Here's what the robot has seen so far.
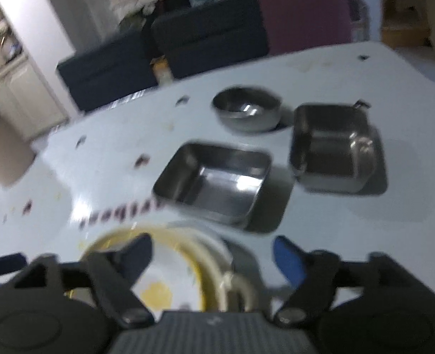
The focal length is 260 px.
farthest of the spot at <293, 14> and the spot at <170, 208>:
The spot at <293, 14>
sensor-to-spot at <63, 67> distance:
85 cm
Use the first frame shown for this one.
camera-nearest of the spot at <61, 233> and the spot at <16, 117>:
The spot at <61, 233>
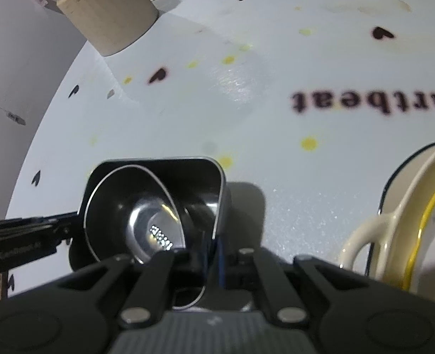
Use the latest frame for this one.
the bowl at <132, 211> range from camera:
21 cm
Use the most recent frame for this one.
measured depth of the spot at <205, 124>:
28 cm
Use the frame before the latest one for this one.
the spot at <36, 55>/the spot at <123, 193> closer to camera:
The spot at <123, 193>
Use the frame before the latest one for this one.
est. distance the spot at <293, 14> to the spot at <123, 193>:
168 cm
